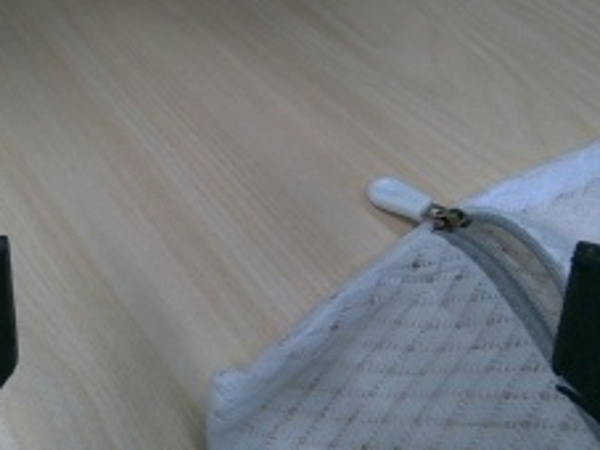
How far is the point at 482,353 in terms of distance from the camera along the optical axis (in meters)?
0.14

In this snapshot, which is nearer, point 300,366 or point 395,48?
point 300,366

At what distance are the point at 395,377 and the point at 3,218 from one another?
118 millimetres

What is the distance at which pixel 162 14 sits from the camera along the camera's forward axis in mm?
212

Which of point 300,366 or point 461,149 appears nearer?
point 300,366

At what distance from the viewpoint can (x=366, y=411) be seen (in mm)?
140

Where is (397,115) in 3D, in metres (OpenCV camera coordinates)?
(0.031, -0.036, 0.193)

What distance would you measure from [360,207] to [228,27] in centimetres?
8.9

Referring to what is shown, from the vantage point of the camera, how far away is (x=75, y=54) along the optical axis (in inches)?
7.82

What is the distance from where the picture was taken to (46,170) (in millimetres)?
171

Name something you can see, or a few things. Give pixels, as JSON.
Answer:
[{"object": "mesh bag", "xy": [408, 414]}]

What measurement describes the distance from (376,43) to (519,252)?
0.315 ft

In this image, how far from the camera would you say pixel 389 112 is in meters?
0.19

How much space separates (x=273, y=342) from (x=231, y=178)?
2.10 inches

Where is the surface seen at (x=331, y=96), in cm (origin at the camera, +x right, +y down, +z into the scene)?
(1.0, -4.3, 19.6)

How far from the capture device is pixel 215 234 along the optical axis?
165mm

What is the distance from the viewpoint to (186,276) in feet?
0.52

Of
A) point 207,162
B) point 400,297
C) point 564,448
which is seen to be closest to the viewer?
point 564,448
